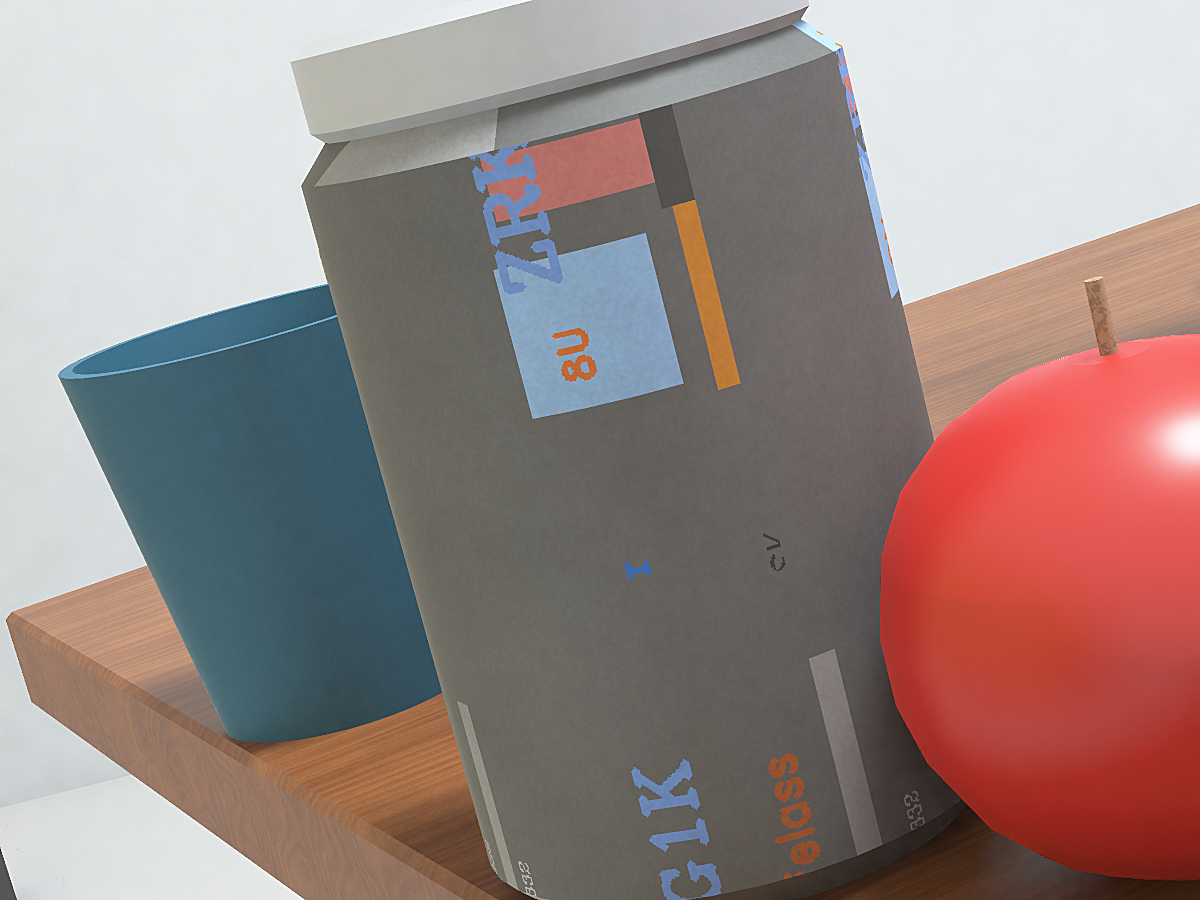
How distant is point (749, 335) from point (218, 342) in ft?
0.78

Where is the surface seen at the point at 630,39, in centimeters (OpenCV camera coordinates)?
(0.4, -5.6, 32.7)

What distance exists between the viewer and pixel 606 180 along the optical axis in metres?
0.33

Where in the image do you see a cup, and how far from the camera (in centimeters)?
(262, 514), 48.2 centimeters

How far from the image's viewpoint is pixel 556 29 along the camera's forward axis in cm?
32.5

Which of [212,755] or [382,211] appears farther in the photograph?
[212,755]

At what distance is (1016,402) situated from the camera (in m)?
0.32

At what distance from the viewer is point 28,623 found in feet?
2.25

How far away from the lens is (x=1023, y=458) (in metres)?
0.30

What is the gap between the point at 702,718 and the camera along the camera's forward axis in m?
0.34

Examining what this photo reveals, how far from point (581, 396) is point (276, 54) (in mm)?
2413

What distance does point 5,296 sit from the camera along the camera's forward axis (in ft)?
8.94

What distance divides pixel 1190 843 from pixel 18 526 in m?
2.58

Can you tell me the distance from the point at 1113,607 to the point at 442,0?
8.025ft

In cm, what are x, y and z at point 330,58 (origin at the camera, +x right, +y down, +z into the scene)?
(-3.8, -5.5, 34.0)

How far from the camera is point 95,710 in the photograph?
24.67 inches

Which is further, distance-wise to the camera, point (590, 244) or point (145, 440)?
point (145, 440)

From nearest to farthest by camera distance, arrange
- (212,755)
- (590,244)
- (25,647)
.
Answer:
1. (590,244)
2. (212,755)
3. (25,647)
